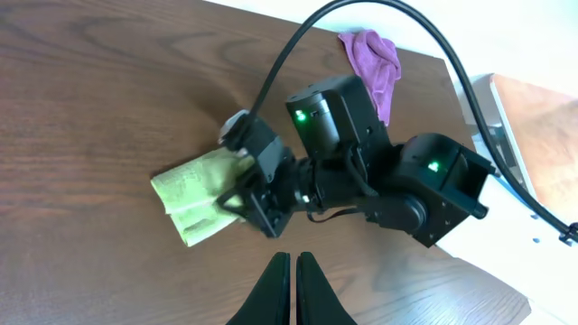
What distance separates the purple cloth at (370, 54) from the camera?
1: 1.119 meters
2: 0.714 meters
Answer:
2
Could you estimate how far the point at (110, 53) is from the camera?
1: 0.087 meters
2: 0.190 meters
3: 0.413 meters
Answer:
3
how far is the point at (438, 216) from the purple cloth at (370, 54) in real life
1: 0.829 meters
2: 0.591 meters
3: 0.422 meters
Answer:
2
The point at (438, 216) or the point at (30, 114), which one's closer?
1: the point at (30, 114)
2: the point at (438, 216)
Answer:
2
Would you say the point at (357, 162) or the point at (384, 20) is farther from the camera?
1: the point at (357, 162)
2: the point at (384, 20)
Answer:
2
Work out whether the point at (489, 279) or the point at (167, 61) is the more distant one.
1: the point at (167, 61)
2: the point at (489, 279)
Answer:
2
